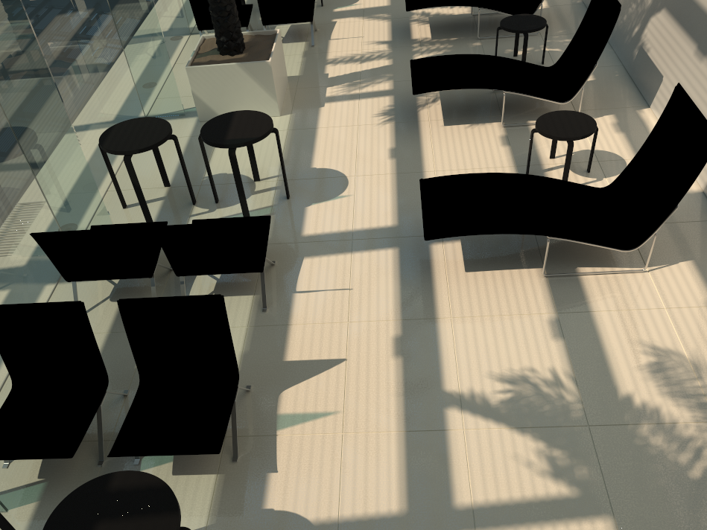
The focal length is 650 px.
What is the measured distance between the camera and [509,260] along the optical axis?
18.6 ft

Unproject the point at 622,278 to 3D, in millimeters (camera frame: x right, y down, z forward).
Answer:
(2198, 111, 5367)

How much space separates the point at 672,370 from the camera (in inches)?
178

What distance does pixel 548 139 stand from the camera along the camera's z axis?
23.9 feet

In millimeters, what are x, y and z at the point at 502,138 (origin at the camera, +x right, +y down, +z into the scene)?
(1617, -1347, 7402)

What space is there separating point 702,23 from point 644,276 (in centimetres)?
306

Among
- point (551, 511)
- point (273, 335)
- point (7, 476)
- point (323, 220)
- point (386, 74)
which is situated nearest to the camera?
point (551, 511)

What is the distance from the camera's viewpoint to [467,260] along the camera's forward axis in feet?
18.8

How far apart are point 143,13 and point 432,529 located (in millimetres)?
6638

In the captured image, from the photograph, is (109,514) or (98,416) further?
(98,416)

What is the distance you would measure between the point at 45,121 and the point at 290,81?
412 cm

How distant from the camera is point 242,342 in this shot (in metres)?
5.12

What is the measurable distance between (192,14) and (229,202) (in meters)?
5.08

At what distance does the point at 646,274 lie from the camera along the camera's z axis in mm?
5381

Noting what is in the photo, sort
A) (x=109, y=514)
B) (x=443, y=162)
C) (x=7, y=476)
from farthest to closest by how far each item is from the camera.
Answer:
(x=443, y=162), (x=7, y=476), (x=109, y=514)

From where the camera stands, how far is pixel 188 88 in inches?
363

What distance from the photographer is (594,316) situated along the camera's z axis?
5.03 meters

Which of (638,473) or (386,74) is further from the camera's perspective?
(386,74)

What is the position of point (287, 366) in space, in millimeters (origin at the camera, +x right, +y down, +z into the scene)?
(-497, 765, 4868)

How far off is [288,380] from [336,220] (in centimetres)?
209

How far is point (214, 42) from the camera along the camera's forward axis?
863cm

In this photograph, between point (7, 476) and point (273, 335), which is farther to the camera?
point (273, 335)

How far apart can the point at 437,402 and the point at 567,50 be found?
5185mm
